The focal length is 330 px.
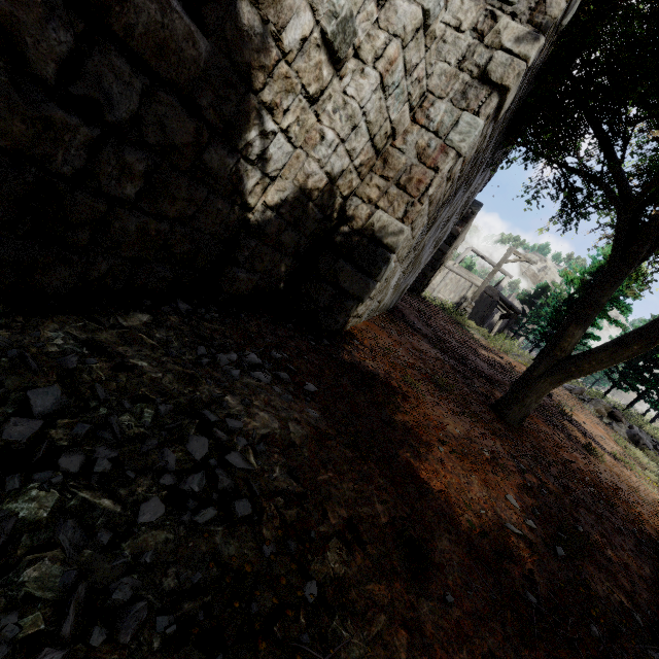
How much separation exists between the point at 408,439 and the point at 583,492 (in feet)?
11.2

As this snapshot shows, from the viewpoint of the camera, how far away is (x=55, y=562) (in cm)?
123

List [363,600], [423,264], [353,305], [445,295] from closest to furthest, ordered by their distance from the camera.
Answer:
[363,600], [353,305], [423,264], [445,295]

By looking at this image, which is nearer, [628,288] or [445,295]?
[628,288]

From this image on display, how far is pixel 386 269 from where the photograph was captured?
494cm

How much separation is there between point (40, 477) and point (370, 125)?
14.2 feet

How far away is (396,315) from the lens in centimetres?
948

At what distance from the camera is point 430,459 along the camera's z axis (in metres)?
3.30

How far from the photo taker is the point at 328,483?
2.28 meters

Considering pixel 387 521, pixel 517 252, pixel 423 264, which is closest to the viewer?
pixel 387 521

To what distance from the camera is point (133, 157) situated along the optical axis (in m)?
2.23

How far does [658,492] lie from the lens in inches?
301

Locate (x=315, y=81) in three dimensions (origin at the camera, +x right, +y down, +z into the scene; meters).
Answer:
(-0.13, -2.39, 3.18)

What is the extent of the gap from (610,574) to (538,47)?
6.12 m

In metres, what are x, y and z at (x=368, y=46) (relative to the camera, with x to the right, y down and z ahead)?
(0.40, -2.95, 3.44)

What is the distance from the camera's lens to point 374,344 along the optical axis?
6.10 m

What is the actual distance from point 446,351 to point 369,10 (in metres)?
7.37

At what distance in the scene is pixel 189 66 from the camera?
2148mm

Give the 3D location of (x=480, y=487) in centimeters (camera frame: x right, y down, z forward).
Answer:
(151, 158, 330)

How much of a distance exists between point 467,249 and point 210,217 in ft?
114

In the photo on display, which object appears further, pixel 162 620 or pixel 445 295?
pixel 445 295

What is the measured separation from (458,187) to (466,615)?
20.7 feet
